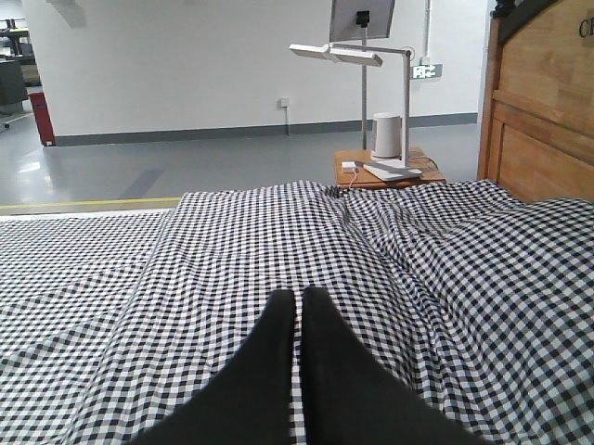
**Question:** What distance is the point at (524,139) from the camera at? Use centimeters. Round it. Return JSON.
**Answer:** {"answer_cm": 127}

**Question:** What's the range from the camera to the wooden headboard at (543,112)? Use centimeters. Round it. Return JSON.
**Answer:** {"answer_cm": 115}

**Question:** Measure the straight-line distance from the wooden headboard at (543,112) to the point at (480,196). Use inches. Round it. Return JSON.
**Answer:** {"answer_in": 12}

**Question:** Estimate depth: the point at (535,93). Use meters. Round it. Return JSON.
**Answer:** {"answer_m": 1.18}

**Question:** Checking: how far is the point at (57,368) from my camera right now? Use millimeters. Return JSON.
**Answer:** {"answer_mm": 832}

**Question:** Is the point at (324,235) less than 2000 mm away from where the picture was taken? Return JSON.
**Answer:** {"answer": true}

